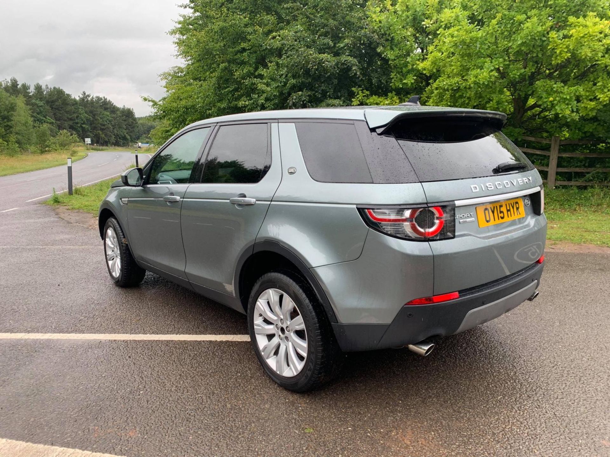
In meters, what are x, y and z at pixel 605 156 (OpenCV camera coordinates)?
(7.84, -1.87, 11.73)

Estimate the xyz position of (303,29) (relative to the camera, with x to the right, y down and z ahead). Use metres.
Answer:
(-0.04, -6.50, 14.63)

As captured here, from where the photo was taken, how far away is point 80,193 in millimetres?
14055

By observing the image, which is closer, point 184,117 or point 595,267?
point 595,267

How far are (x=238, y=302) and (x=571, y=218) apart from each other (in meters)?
8.34

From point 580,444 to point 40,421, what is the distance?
2916 mm

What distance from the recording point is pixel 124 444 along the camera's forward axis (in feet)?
7.70

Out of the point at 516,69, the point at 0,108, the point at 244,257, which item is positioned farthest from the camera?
the point at 0,108

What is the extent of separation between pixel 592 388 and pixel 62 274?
218 inches

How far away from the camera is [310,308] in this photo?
2.61 meters

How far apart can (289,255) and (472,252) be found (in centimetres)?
103

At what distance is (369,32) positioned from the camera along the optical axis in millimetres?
13000

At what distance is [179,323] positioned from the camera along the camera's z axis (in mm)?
3977

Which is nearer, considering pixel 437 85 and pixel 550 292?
pixel 550 292

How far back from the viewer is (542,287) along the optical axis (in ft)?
15.6

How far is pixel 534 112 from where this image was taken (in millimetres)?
11844

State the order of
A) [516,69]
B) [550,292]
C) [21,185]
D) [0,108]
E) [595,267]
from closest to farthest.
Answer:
[550,292] < [595,267] < [516,69] < [21,185] < [0,108]

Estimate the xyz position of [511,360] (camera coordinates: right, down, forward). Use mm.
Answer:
(1465, 942, 3188)

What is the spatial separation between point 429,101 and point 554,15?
10.8 ft

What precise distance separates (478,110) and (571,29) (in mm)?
8509

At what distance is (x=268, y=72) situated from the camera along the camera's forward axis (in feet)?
48.7

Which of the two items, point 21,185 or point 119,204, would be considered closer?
point 119,204

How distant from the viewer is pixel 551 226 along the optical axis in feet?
26.7
